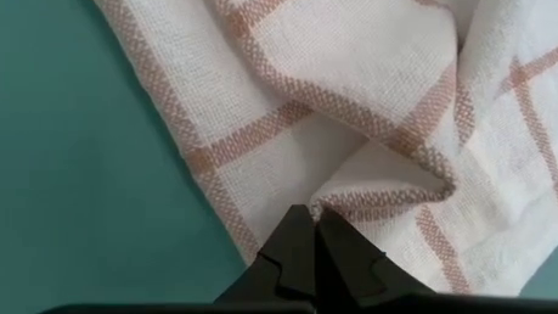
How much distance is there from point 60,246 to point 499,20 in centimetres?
15.0

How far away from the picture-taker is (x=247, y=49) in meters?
0.12

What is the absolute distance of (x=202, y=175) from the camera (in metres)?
0.12

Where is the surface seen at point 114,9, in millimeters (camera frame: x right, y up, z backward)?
(-44, 40, -104)

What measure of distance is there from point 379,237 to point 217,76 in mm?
68

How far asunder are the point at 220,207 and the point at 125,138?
0.03m

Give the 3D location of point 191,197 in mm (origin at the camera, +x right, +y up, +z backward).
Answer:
(-27, -12, -120)

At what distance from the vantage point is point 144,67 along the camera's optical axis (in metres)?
0.11

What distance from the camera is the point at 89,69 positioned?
0.353ft

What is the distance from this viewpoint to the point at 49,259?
0.10 meters

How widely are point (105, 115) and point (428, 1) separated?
10.9 centimetres

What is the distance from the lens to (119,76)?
4.37 inches

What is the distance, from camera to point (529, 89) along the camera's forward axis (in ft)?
0.50

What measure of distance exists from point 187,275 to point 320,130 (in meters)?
0.06

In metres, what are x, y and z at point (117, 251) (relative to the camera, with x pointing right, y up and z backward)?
(-0.047, -0.027, -0.111)

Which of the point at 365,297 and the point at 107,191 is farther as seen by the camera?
the point at 107,191

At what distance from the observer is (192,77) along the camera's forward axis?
0.11 meters

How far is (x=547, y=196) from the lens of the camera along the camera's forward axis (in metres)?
0.16

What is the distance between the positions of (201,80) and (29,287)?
2.86 inches

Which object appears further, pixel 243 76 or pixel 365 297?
pixel 243 76
